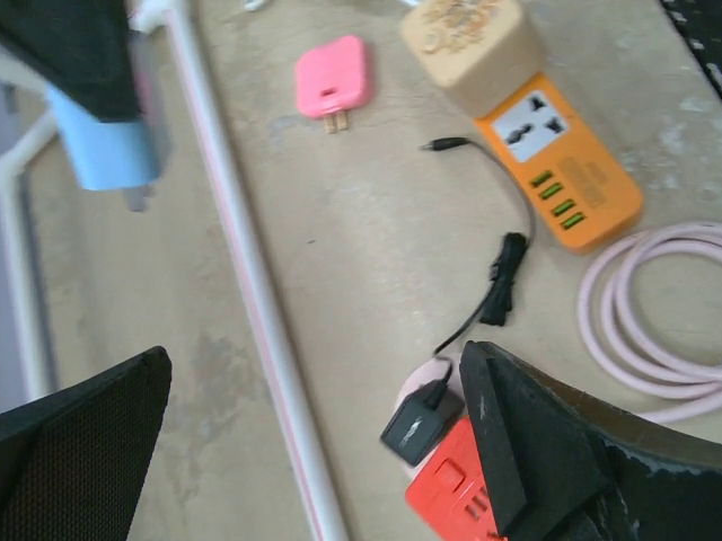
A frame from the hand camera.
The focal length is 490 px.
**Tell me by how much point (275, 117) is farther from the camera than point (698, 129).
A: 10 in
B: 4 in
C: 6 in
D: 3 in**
C: 6 in

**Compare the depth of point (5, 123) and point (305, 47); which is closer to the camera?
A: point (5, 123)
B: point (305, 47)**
B: point (305, 47)

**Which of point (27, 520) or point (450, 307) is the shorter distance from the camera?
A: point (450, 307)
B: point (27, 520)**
B: point (27, 520)

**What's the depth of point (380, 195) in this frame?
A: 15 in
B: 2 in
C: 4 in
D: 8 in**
A: 15 in

